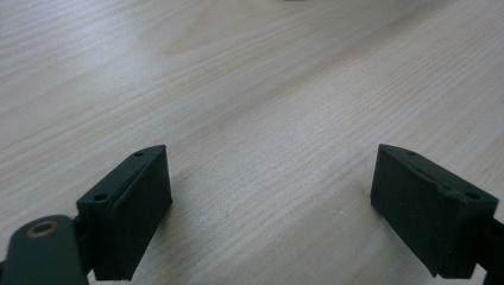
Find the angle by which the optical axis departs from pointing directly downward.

29 degrees

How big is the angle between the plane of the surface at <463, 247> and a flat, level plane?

48 degrees

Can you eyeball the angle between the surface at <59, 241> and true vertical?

53 degrees

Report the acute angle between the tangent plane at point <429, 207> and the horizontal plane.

86 degrees

